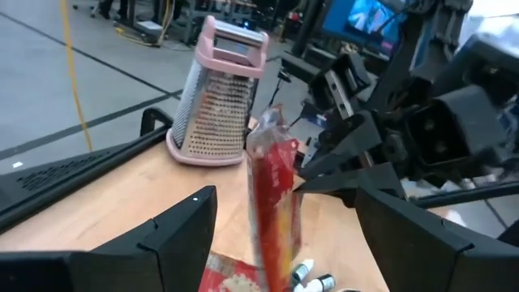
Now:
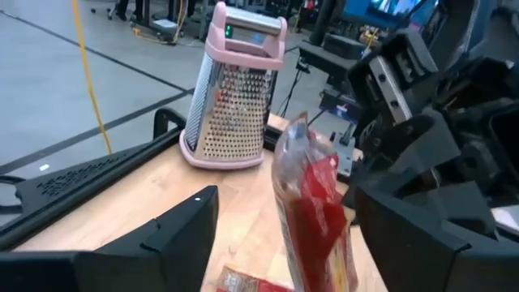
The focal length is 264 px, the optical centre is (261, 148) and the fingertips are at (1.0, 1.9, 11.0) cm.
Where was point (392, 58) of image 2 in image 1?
[340, 73]
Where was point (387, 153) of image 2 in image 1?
[334, 143]
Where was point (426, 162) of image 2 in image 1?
[359, 147]
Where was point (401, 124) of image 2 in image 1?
[344, 121]
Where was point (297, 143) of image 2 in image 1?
[268, 126]
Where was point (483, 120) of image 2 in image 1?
[402, 120]
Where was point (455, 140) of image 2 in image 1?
[378, 132]
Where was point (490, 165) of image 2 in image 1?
[402, 151]
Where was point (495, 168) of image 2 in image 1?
[405, 153]
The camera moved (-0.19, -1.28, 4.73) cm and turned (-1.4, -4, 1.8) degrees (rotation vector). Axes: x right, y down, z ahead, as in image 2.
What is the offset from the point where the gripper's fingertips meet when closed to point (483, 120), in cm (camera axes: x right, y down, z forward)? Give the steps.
Match in image 1: (402, 120)
Lens distortion: small
Corrected for the turn = (402, 120) rotated by (1.4, 4, -1.8) degrees = (426, 107)
Parallax in x = 426 − 483 = -57 px
Pixels from centre = 426 − 261 = 165 px
Depth = (focal length × move right − pixels from centre × move ahead) / parallax = (264 × (-0.19) − 165 × 4.73) / (-57) = (-50.16 − 780.45) / (-57) = -830.61 / (-57) = 14.6 cm
Right of the camera ≈ 12.5 cm
Down from the camera ≈ -1.6 cm
Offset = (right, down, depth) − fingertips = (12.5, -1.6, 14.6) − (1.0, 1.9, 11.0) = (11.5, -3.5, 3.6) cm
Between the fingers? no
